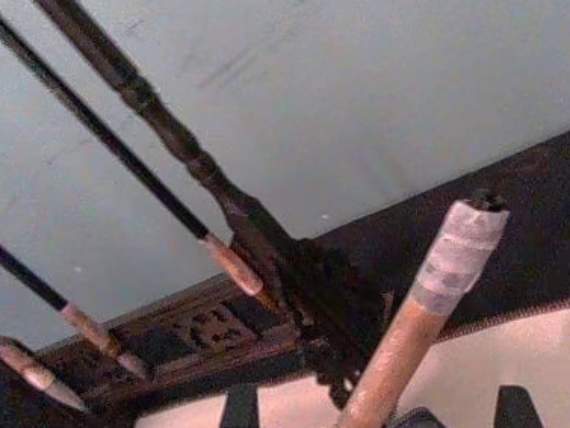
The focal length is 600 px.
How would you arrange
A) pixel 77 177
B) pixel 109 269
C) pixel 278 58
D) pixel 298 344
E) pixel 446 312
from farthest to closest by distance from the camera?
pixel 109 269 > pixel 77 177 > pixel 278 58 > pixel 298 344 > pixel 446 312

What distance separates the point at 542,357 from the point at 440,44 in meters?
0.211

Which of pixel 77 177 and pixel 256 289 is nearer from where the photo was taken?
pixel 256 289

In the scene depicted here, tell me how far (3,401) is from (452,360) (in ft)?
2.064

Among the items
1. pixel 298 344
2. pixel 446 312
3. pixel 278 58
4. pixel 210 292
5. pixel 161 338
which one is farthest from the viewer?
pixel 278 58

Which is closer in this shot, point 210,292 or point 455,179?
point 210,292

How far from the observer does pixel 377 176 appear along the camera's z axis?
46.2 cm

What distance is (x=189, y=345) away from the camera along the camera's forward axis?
0.361 m

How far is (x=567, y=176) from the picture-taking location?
354mm

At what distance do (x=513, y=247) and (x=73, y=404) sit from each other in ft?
1.019

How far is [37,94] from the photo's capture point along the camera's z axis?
50.7 centimetres

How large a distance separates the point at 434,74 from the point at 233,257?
203 mm

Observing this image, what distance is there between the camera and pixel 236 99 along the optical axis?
1.488ft

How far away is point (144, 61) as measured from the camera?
17.91 inches

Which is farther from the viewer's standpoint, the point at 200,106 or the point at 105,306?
the point at 105,306

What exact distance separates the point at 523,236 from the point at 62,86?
25.7cm

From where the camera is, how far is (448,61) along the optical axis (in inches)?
15.23

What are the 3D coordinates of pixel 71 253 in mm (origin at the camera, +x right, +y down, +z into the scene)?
(-217, 41, 637)

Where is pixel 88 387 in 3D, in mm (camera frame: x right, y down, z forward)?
(-136, 122, 432)

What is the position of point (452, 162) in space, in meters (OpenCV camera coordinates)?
(0.126, -0.038, 0.435)

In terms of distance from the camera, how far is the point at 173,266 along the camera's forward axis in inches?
23.90

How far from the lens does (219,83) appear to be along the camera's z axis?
450mm

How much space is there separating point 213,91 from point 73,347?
204mm
